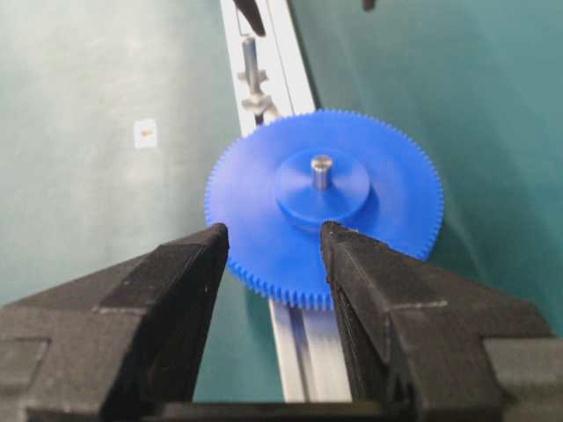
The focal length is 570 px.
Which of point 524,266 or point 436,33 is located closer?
point 524,266

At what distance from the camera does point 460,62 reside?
0.497 m

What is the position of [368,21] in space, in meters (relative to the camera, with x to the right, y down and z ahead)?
(0.085, -0.187, 0.540)

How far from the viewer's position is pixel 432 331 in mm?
82

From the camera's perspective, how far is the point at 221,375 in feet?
1.136

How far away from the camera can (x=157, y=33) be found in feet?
1.818

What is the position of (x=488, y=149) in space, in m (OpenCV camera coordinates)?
(0.161, -0.053, 0.436)

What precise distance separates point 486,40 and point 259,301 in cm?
32.4

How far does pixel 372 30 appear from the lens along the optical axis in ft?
1.747

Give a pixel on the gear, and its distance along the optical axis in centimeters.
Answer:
[256,220], 35.2 centimeters

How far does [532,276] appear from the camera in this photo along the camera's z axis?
1.214 feet

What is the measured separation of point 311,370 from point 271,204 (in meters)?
0.103

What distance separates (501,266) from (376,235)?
0.099 meters

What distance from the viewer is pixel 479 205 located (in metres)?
0.406

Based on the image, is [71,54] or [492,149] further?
[71,54]

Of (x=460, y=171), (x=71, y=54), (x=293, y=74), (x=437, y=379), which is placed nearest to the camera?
(x=437, y=379)

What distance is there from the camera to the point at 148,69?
0.523 m

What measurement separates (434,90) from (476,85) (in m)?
0.036
